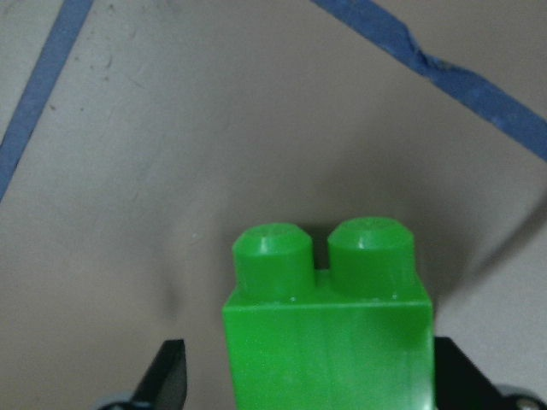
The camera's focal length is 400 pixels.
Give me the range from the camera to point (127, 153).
0.152 m

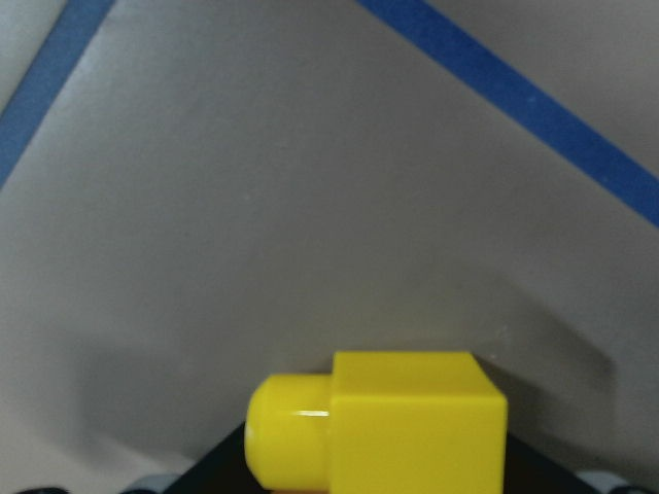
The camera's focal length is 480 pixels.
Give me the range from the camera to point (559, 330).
0.130 m

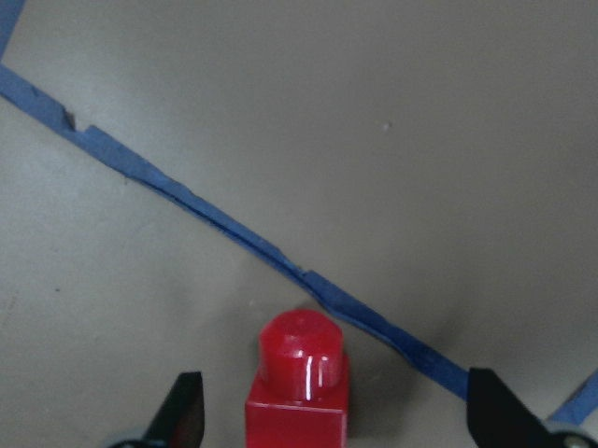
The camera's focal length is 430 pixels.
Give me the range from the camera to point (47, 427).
0.181 m

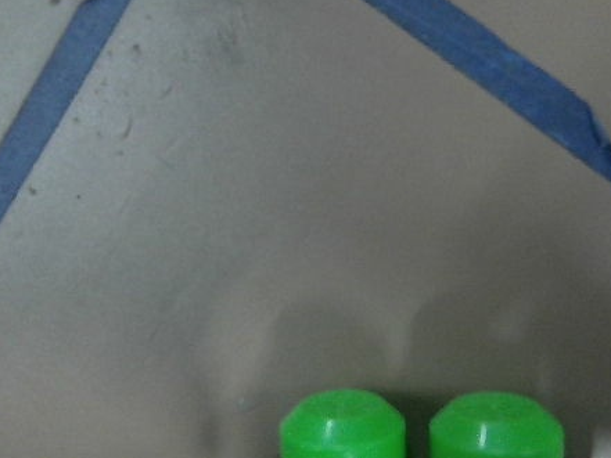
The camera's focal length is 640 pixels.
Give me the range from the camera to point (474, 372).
0.143 m

